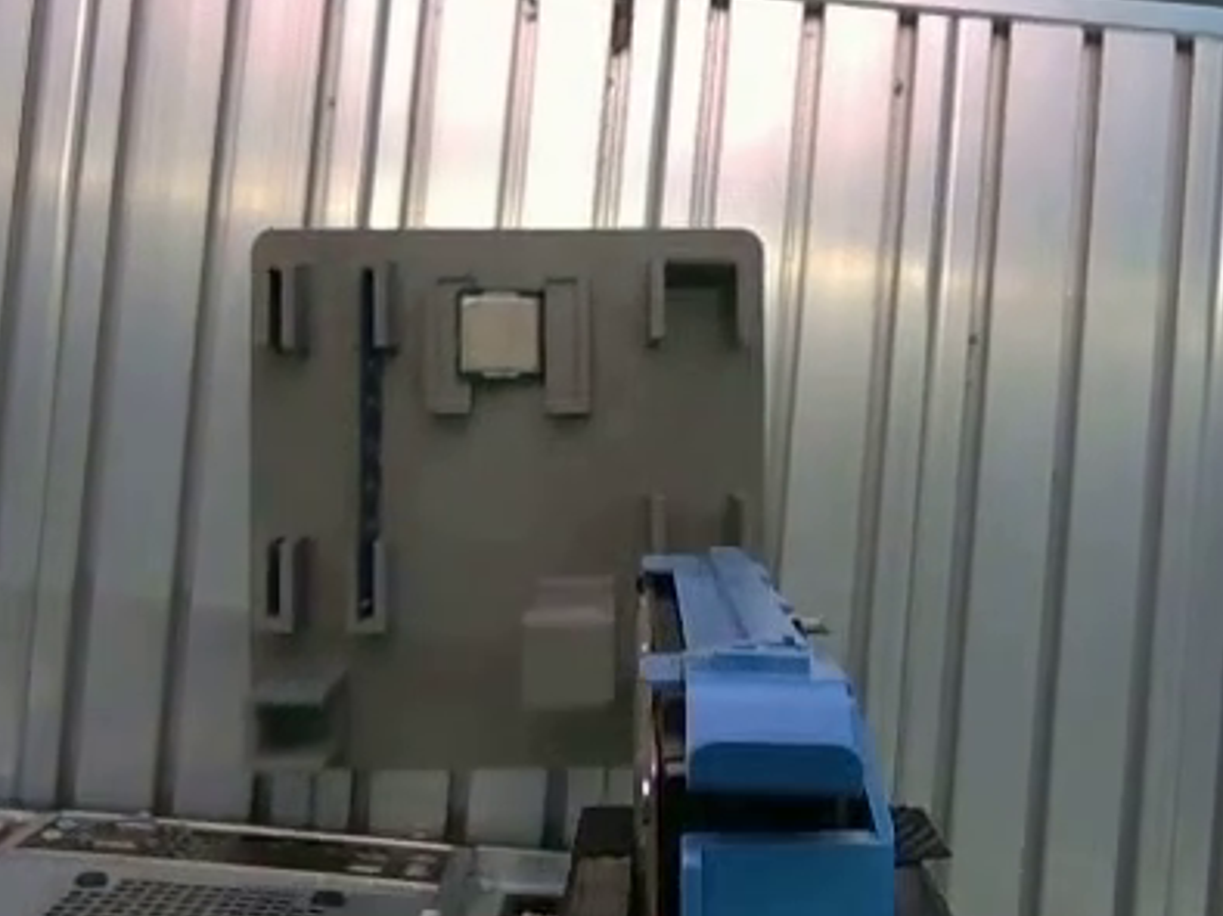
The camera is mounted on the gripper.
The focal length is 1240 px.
[request] teleop here, will the grey holder plate fit between the pads at 10cm open?
[reply] no
[request] How far from the camera would you say the disk is, in centimeters?
[reply] roughly 12.9cm
[request] distance between the disk at (749, 715) and the grey holder plate at (501, 498), in centimeters?
[reply] roughly 37.8cm
